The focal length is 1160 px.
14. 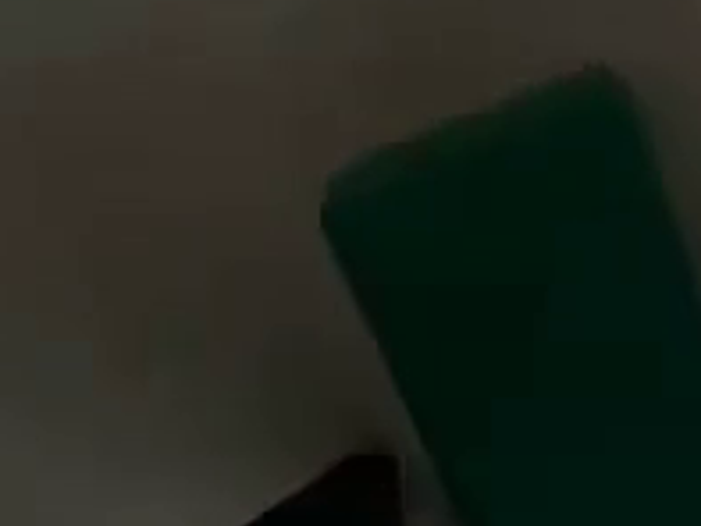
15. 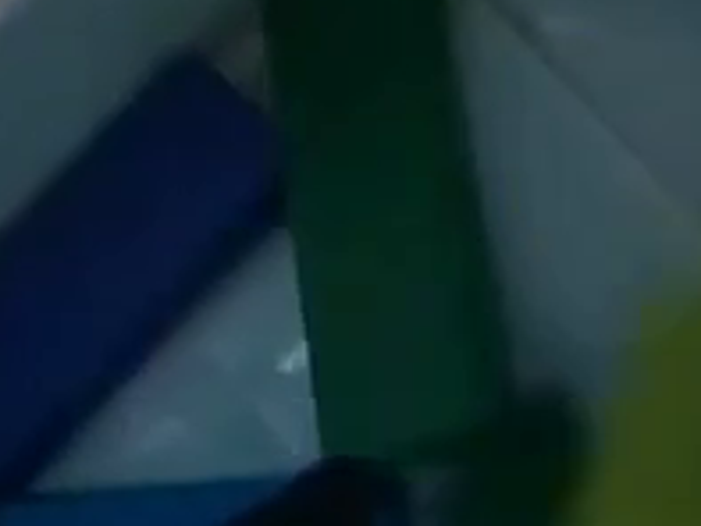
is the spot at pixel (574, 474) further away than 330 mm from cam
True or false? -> false
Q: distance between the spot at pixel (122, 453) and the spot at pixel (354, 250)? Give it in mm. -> 56 mm
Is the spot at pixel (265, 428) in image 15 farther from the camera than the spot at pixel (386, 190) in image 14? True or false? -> true
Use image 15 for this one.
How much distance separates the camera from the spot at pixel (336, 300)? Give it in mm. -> 159 mm
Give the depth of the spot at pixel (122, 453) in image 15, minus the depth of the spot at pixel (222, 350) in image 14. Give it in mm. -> 92 mm
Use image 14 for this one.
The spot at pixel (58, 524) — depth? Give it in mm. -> 103 mm
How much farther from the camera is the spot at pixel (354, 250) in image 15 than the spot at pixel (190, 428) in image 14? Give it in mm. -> 61 mm
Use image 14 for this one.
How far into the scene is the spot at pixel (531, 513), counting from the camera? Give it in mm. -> 90 mm
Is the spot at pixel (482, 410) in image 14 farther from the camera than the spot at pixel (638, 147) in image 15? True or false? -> false
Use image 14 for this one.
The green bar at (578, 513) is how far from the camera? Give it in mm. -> 89 mm
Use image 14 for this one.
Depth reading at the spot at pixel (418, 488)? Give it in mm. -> 97 mm
